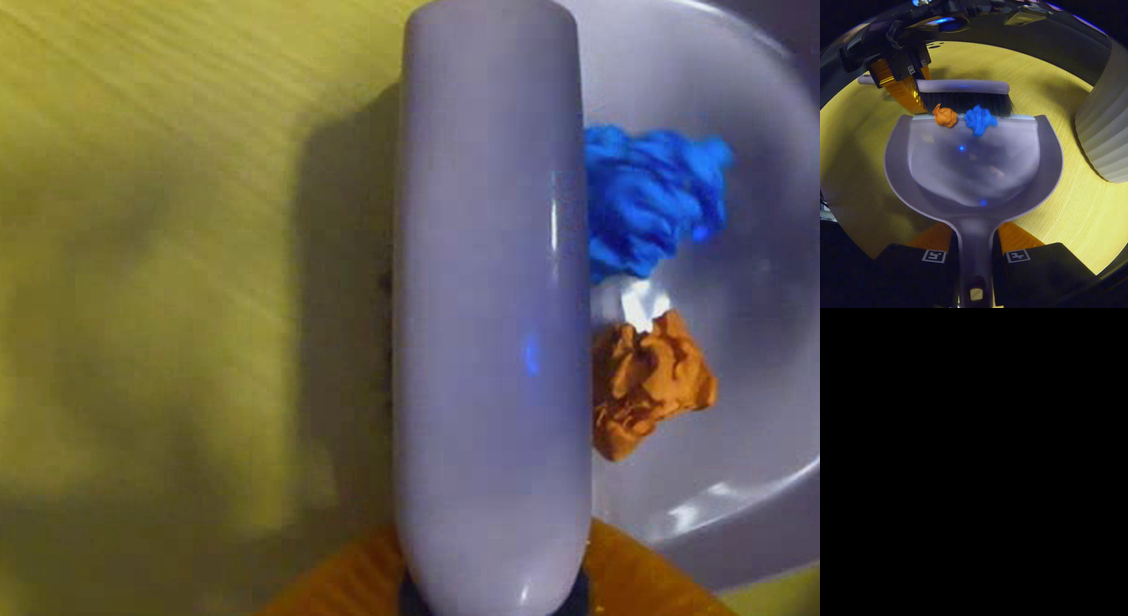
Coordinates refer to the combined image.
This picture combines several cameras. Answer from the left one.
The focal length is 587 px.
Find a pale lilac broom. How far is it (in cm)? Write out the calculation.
Position in the image: (493, 280)
Opposite edges: (393, 450), (588, 447)
Apparent span = √((588 - 393)² + (450 - 447)²) = 195 px
True span ≈ 3.7 cm
Depth = focal length × true span / apparent span = 587 × 3.7 / 195 = 11.1 cm
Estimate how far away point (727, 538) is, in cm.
14.9
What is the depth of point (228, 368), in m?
0.152
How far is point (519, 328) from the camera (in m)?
0.106
